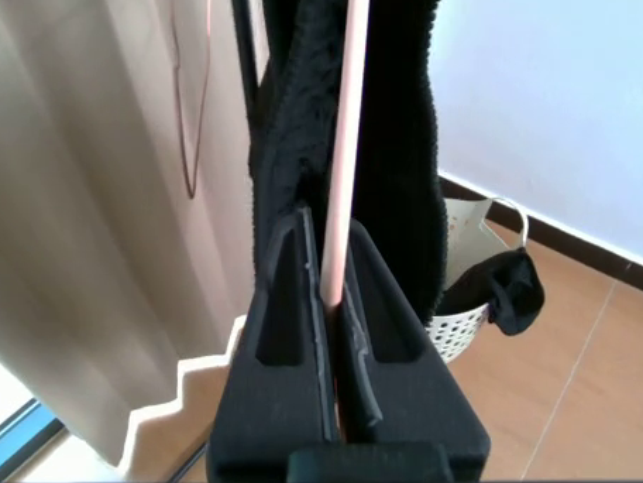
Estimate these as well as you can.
more remote of point (553, 178) and point (151, 451): Point (553, 178).
front-most of point (109, 250), point (167, 383): Point (109, 250).
estimated 3D distance, point (547, 446) to point (553, 178): 74.7 centimetres.
point (622, 156) depth value: 125.0 centimetres.
point (210, 379) distance from lens: 125.5 centimetres.
point (547, 446) depth (from camera): 113.8 centimetres.
distance from point (622, 156) to point (109, 250): 127.3 centimetres.
